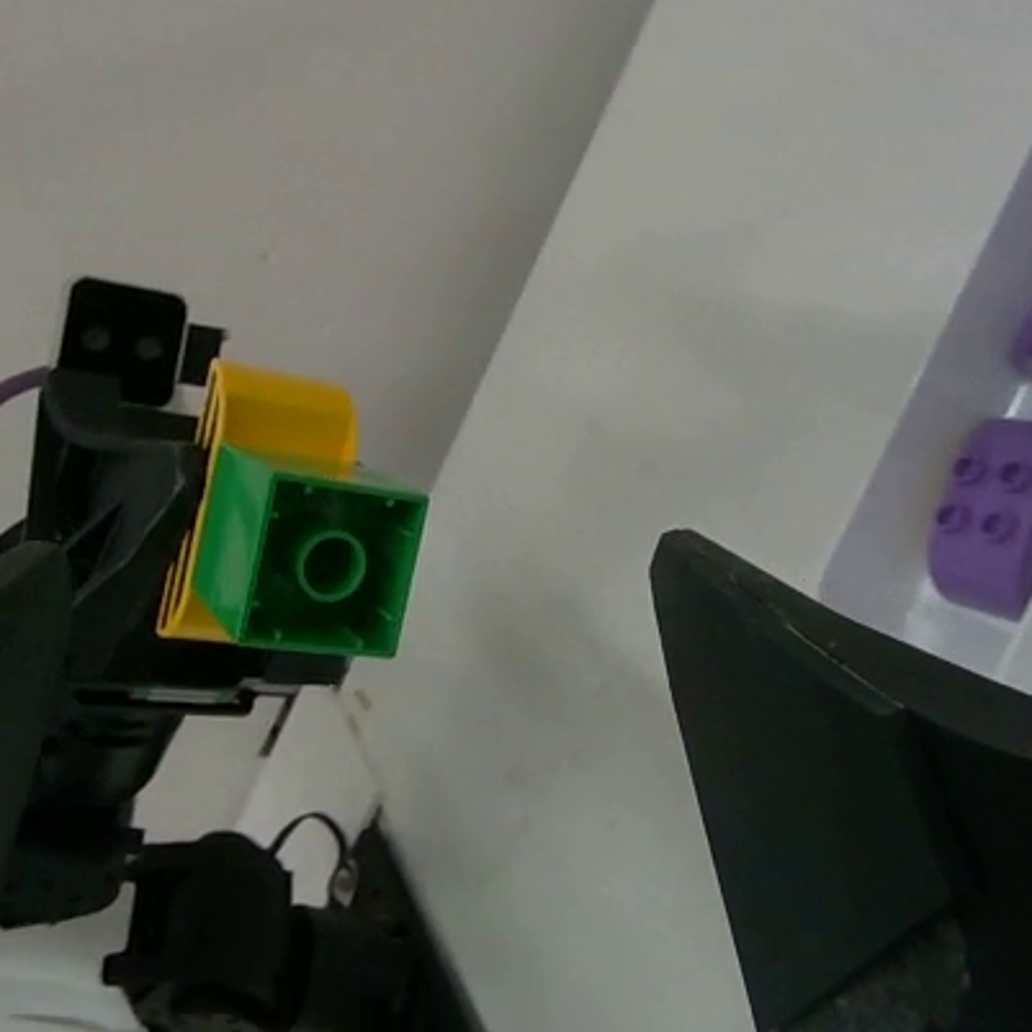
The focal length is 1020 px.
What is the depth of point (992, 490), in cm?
30.3
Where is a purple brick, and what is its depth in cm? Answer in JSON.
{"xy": [1017, 482], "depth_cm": 29.5}
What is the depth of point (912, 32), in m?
0.45
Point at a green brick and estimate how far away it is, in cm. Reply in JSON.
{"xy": [307, 552], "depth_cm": 18.1}
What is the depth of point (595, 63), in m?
0.77
